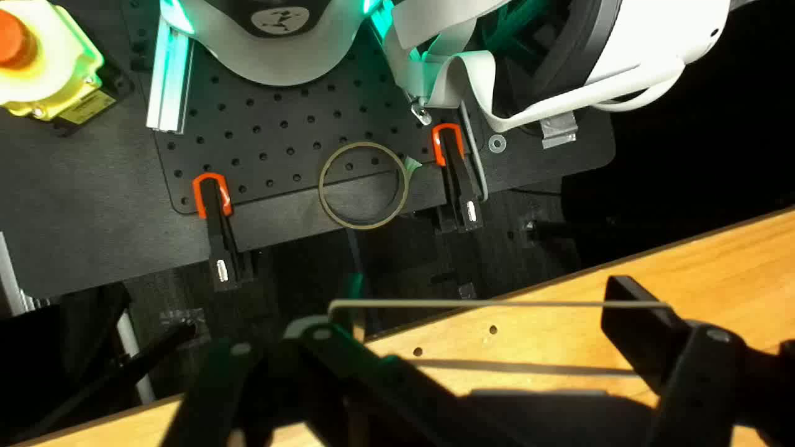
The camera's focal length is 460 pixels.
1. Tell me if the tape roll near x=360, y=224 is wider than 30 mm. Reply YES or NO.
YES.
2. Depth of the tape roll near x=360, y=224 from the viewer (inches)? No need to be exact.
It's about 17 in away.
